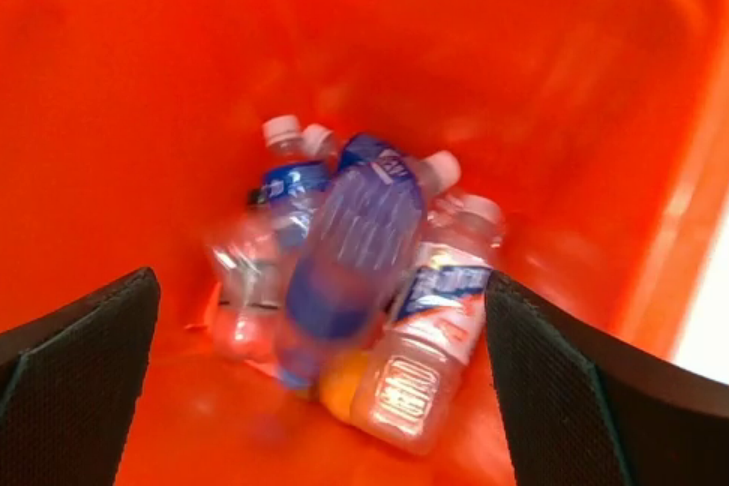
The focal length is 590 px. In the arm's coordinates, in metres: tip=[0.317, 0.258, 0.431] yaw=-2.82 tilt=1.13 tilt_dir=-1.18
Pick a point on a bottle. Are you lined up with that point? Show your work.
Bottle: pixel (422, 353)
Where the gripper would land if it went straight down: (390, 334)
Gap right in the picture ≈ 0.021 m
Gap up in the picture ≈ -0.012 m
Picture right, in the arm's axes = (cos(yaw), sin(yaw)) = (cos(-2.82), sin(-2.82)) = (-0.949, -0.316)
Picture up, in the arm's axes = (-sin(yaw), cos(yaw)) = (0.316, -0.949)
Move = gap right × picture right + gap up × picture up = 0.021 × (-0.949, -0.316) + (-0.012) × (0.316, -0.949) = (-0.024, 0.005) m
Goal = tip + move = (0.317, 0.258) + (-0.024, 0.005) = (0.293, 0.263) m
Length of the move = √((-0.024)² + 0.005²) = 0.025 m
Lined up (within 0.02 m)? 0.025 ≥ 0.02, so no
